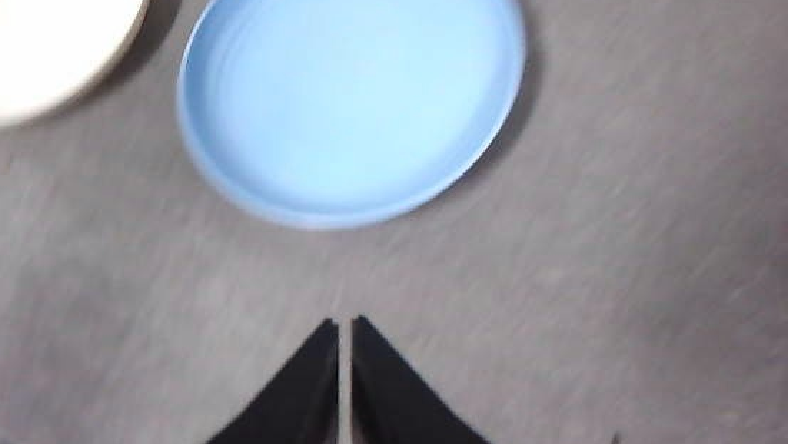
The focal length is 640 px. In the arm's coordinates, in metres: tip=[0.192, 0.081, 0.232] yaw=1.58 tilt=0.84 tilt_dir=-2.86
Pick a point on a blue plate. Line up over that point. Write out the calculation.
Blue plate: pixel (353, 70)
Going straight down, the gripper lands at: (468, 425)
Error right in the picture ≈ -0.052 m
Error up in the picture ≈ 0.199 m
Picture right, in the arm's axes = (cos(yaw), sin(yaw)) = (cos(1.58), sin(1.58)) = (-0.009, 1.000)
Picture up, in the arm's axes = (-sin(yaw), cos(yaw)) = (-1.000, -0.009)
Move = error right · picture right + error up · picture up = -0.052 · (-0.009, 1.000) + 0.199 · (-1.000, -0.009) = (-0.199, -0.054) m
Target = tip + move = (0.192, 0.081) + (-0.199, -0.054) = (-0.007, 0.027) m
Distance to move = √((-0.199)² + (-0.054)²) = 0.206 m
Lined up to begin with (within 0.02 m)? 0.206 ≥ 0.02, so no
